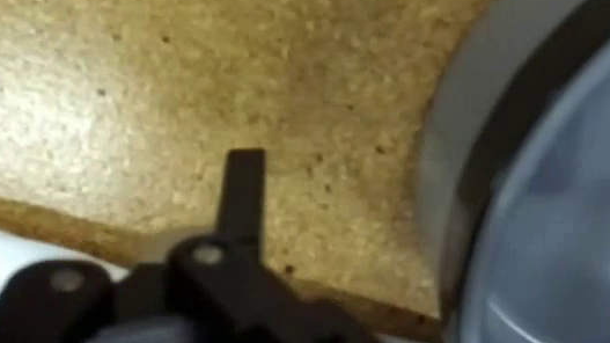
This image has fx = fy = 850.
(1) dist point [607, 172] to point [326, 241]?
A) 9 cm
B) 17 cm
C) 6 cm
D) 12 cm
Solution: C) 6 cm
(2) point [607, 172] or point [8, 311] nearer to camera
A) point [8, 311]
B) point [607, 172]
Solution: A) point [8, 311]
(3) What's the camera depth reading for point [185, 81]?
A) 82 cm
B) 18 cm
C) 176 cm
D) 38 cm
Solution: B) 18 cm
(4) What's the distance to point [326, 241] from the camera position?
A) 33 cm
B) 19 cm
C) 11 cm
Solution: B) 19 cm
(5) Estimate the distance between the camera and point [232, 24].
A) 10 cm
B) 28 cm
C) 17 cm
Solution: C) 17 cm
(6) Estimate how far from the lens point [36, 226] is.
A) 12 cm
B) 19 cm
Solution: B) 19 cm
(7) Could you work out the distance between point [8, 311] and point [116, 123]?
A) 4 cm
B) 7 cm
Solution: B) 7 cm
